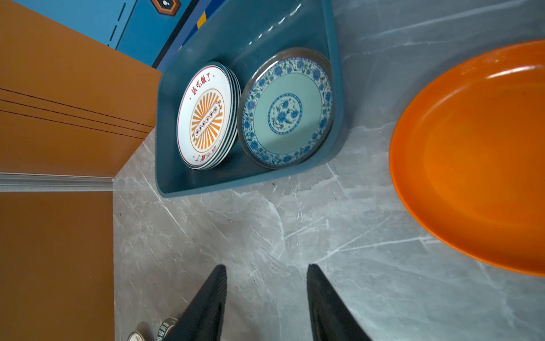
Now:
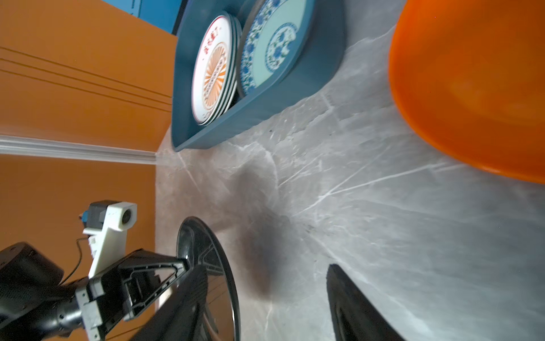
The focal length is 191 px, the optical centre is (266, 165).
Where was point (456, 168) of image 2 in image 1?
[438, 242]
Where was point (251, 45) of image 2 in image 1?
[252, 103]
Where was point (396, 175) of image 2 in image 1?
[395, 242]
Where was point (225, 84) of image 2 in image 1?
[224, 134]
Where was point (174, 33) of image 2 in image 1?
[154, 66]
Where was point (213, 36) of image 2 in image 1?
[203, 80]
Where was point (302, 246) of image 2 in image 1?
hidden
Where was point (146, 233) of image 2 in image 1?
[101, 274]
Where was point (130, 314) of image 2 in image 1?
out of view
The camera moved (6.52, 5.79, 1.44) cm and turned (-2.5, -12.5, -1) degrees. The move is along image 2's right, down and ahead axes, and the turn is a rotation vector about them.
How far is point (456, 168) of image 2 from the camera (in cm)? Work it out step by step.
In image 1: (438, 242)
Lens distortion: small
Without the rotation = (438, 242) rotated by (2.5, 12.5, 1) degrees = (527, 256)
Shift in y = 256 - 168 = 88 px
Pixels from centre = 256 - 165 = 91 px
Depth = (focal length * move down - pixels from centre * move ahead) / shift = (191 * 5.79 - 91 * 1.44) / 88 = (1105.89 - 131.04) / 88 = 974.85 / 88 = 11.1 cm
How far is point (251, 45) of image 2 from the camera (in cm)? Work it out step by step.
In image 1: (252, 103)
Lens distortion: small, but non-square pixels can throw off triangulation
Depth: about 27.3 cm
